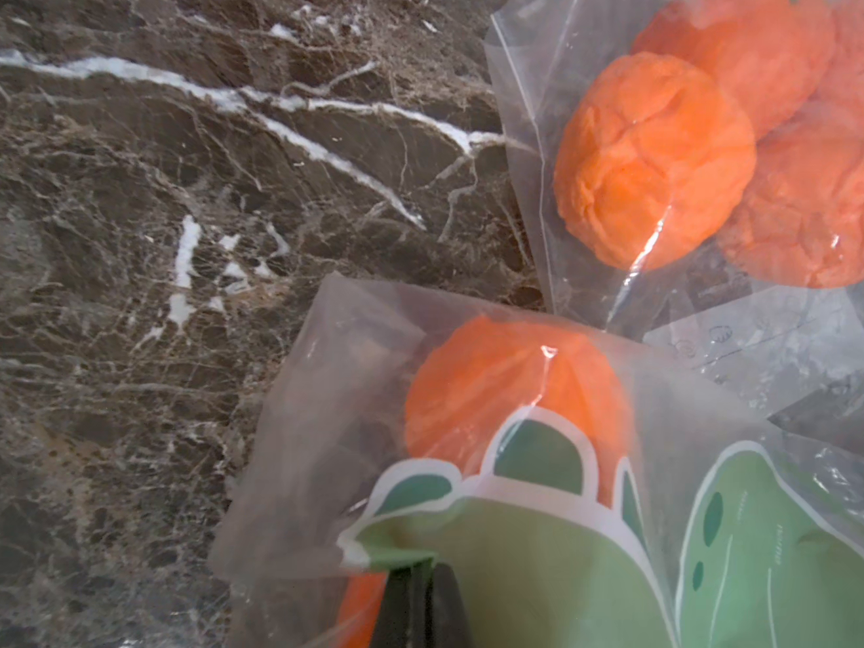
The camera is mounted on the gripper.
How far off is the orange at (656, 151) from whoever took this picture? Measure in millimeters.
~150 millimeters

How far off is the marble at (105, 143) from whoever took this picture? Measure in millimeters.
~163 millimeters

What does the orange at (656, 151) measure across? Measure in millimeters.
~65 millimeters

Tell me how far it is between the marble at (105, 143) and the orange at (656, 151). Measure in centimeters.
~19.7 centimeters

